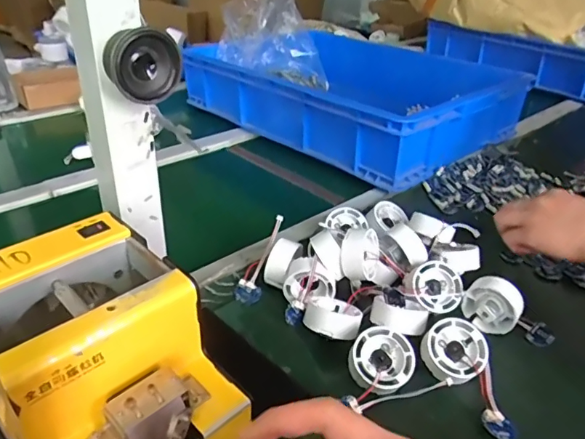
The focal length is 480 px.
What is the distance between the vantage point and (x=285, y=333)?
0.481 meters

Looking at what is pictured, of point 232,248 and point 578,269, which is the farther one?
point 232,248

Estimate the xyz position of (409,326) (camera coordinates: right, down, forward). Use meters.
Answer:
(0.112, 0.102, 0.457)

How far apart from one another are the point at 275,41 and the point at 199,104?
0.215m

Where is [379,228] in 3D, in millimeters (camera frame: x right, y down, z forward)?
(109, 11, 599)

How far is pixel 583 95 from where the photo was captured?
1141 mm

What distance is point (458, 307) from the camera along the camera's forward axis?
1.649 feet

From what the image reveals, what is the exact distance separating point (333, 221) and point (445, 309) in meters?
0.176

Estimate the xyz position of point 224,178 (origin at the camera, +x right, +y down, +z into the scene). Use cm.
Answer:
(-15.6, -9.5, 110.6)

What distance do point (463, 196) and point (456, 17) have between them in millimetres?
827

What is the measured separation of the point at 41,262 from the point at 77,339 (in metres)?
0.085

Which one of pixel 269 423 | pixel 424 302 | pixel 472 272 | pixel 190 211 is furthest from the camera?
pixel 190 211

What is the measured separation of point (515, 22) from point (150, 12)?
6.059 feet

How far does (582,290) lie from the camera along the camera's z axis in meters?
0.566

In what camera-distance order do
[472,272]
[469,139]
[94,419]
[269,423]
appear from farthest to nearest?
1. [469,139]
2. [472,272]
3. [94,419]
4. [269,423]

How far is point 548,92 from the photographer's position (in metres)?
1.211

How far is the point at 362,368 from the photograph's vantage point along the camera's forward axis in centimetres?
41.5

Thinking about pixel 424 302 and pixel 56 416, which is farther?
pixel 424 302

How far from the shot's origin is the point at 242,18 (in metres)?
1.073

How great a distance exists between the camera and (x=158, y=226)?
45.0 cm

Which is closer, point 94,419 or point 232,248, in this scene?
point 94,419

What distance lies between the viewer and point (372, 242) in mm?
513

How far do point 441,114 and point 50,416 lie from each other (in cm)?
63.5
